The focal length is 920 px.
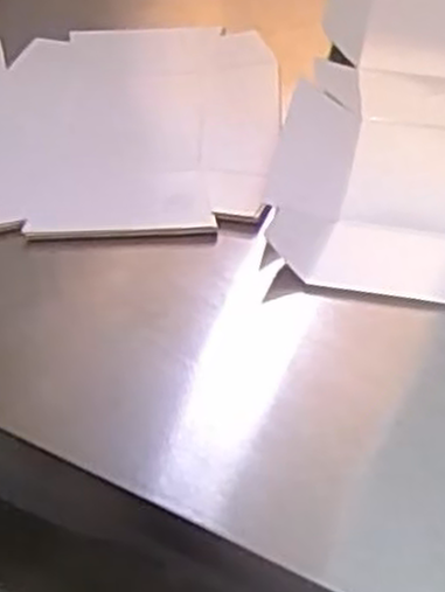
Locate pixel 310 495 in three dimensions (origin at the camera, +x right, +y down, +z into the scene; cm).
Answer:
(4.0, 8.9, 42.6)

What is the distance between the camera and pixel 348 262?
50.2 cm

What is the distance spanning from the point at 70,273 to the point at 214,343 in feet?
0.31

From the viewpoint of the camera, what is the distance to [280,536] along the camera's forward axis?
416 millimetres

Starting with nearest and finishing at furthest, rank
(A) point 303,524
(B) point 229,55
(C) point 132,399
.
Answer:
(A) point 303,524
(C) point 132,399
(B) point 229,55

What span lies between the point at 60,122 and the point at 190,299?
0.696ft

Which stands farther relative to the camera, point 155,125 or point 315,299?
point 155,125

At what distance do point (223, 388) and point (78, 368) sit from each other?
74 millimetres

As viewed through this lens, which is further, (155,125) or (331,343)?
(155,125)

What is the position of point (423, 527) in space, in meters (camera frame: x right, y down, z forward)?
(0.088, 0.100, 0.411)

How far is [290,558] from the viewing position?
41.1 cm

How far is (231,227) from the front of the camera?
1.722ft

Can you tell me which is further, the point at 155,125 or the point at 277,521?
the point at 155,125

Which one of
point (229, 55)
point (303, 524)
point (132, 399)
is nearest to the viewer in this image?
point (303, 524)

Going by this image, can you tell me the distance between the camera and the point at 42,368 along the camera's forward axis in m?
0.48

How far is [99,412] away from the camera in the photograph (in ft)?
1.53

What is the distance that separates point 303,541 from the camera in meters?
0.41

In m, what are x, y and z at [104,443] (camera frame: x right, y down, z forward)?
(-0.055, 0.069, 0.456)

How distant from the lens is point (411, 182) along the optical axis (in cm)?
59.8

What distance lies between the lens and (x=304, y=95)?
0.59 metres

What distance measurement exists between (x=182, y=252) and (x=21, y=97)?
20.3 cm

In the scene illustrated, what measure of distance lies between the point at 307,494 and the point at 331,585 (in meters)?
0.04

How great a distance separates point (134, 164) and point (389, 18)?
21.7 centimetres
